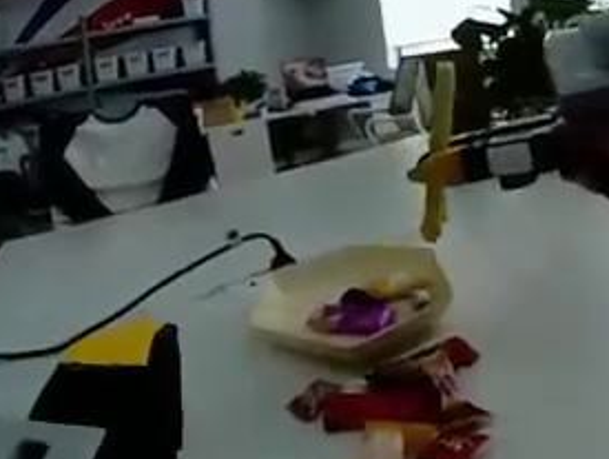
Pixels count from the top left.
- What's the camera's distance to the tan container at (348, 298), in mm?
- 488 mm.
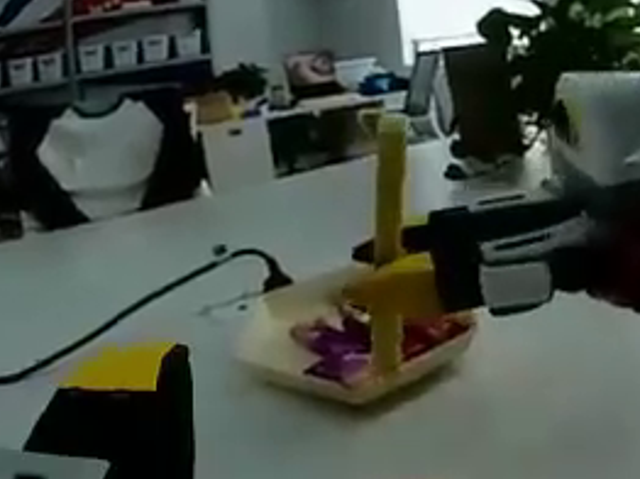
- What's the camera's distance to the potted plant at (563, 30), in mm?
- 769 mm.
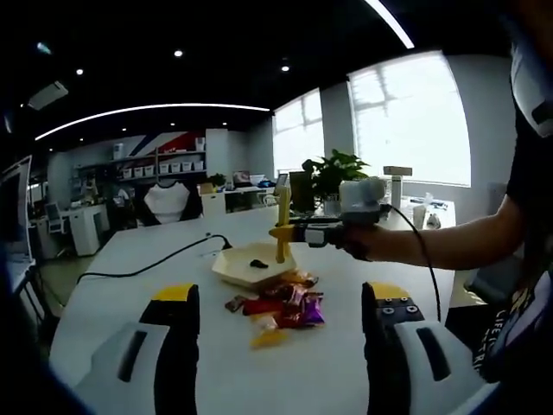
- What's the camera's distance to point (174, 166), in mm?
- 4112 mm.
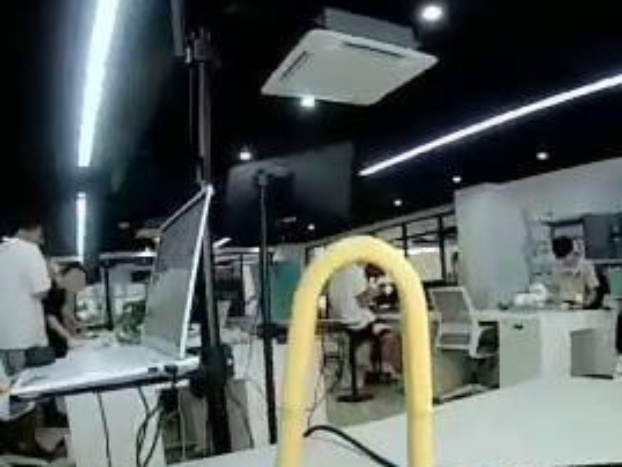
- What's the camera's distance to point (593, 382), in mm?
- 849 mm.
